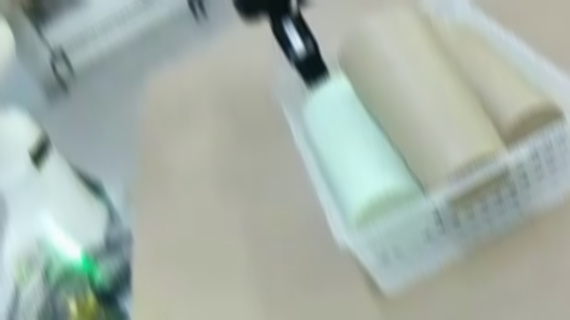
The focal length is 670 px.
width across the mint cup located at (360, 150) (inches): 2.2
